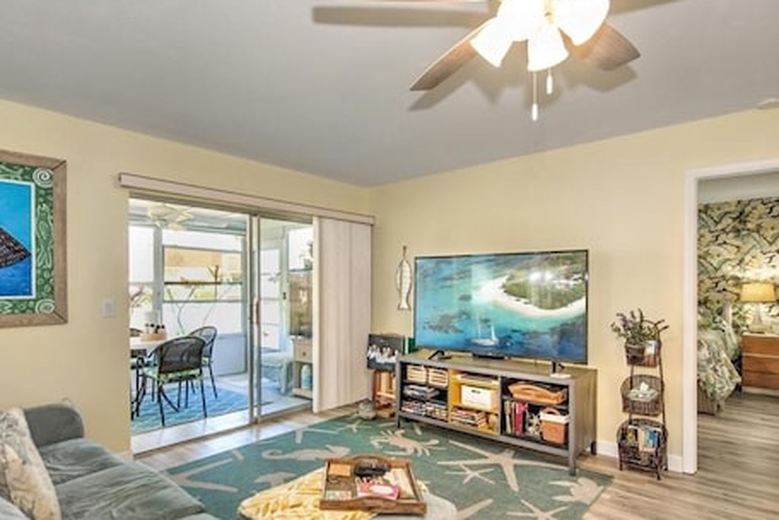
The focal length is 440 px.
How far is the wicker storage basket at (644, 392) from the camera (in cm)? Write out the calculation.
Opposite edges: (620, 394), (664, 394)
Physical span ≈ 30.8 cm
Span in the image = 664 - 620 = 44 px
Depth = focal length · physical span / span in the image = 440 · 30.8 / 44 = 308.0 cm
